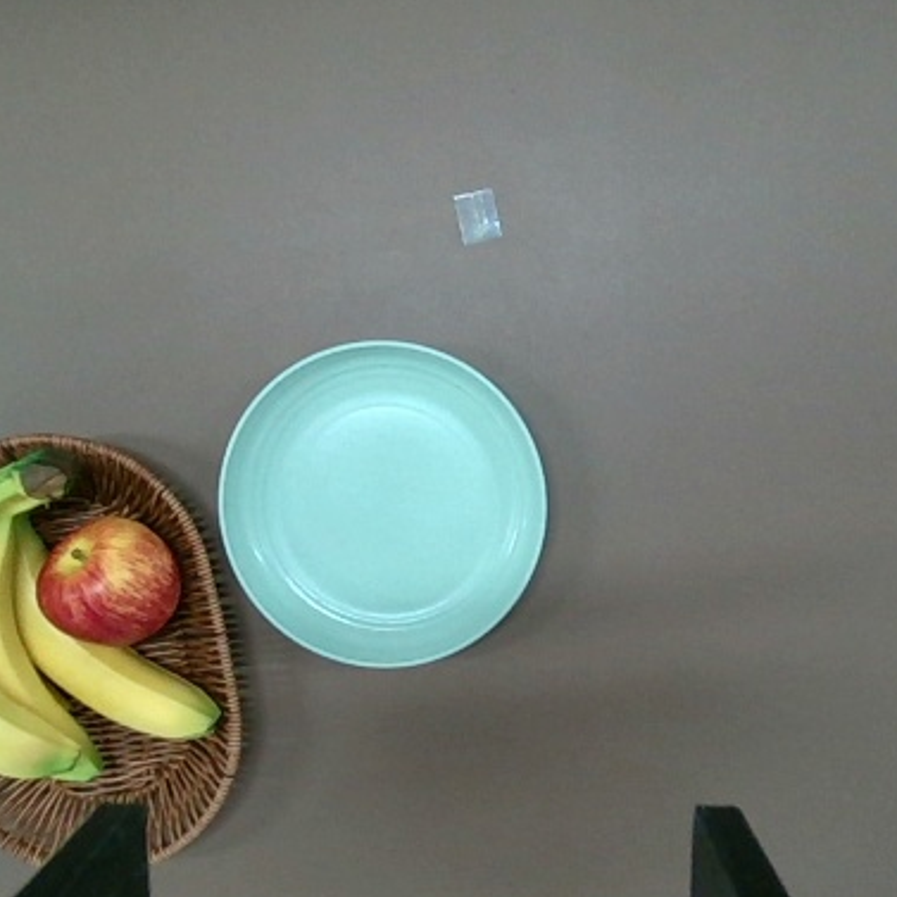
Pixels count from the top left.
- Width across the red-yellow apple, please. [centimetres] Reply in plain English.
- About 7.3 cm.
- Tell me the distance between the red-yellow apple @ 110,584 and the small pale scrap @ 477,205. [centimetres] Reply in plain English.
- Around 30.6 cm, point to point.
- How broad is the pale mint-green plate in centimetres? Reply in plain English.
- roughly 19.6 cm
